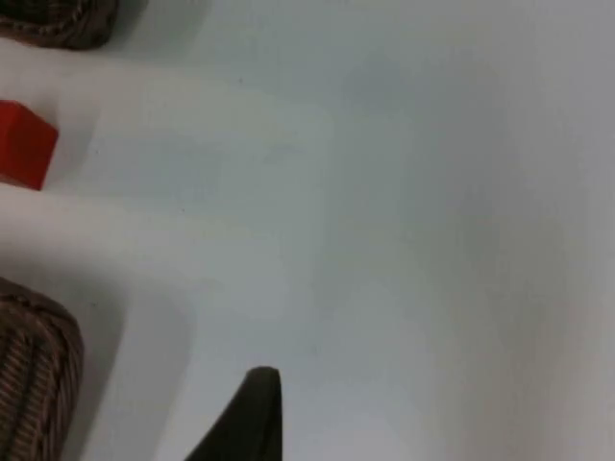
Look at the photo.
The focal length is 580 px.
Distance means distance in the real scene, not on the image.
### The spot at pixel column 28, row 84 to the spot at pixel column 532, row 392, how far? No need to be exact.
Around 433 mm.

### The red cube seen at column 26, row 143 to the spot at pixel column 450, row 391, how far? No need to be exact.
Around 337 mm.

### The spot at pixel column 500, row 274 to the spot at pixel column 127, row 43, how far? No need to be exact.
Around 331 mm.

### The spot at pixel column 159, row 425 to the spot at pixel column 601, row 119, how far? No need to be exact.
Around 361 mm.

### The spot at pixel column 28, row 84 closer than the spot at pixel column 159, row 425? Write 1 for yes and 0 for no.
0

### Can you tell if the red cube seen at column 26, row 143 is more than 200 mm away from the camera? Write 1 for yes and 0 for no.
1

